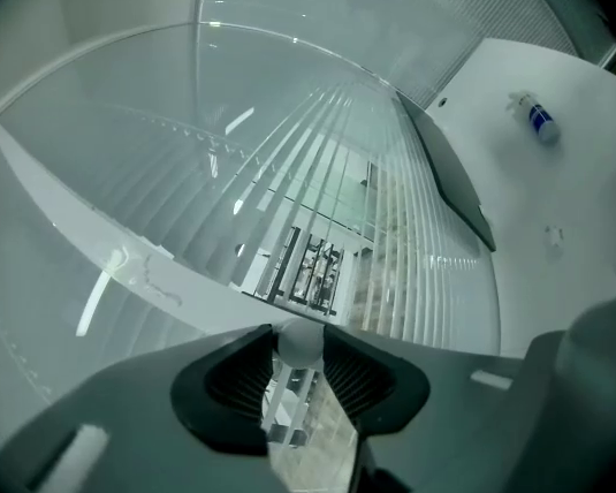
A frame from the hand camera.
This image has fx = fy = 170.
What is the distance between the camera and the blind wand @ (301, 347)? Use a full sentence.
Answer: The photo places the blind wand @ (301, 347) at a depth of 0.099 meters.
Distance of point (309, 130) from the lens? Use a full sentence.
Answer: The range from the camera to point (309, 130) is 0.259 meters.
I want to know how far point (250, 243) is from the camera. Use a full sentence.
Answer: The photo places point (250, 243) at a depth of 0.151 meters.
Out of point (347, 145) and point (321, 402), which is closer in? Use a full sentence.
Answer: For point (347, 145) versus point (321, 402), closer to the camera is point (321, 402).
Looking at this photo, what's the depth of point (248, 112)? Use a full sentence.
Answer: The camera sees point (248, 112) at a depth of 0.229 meters.
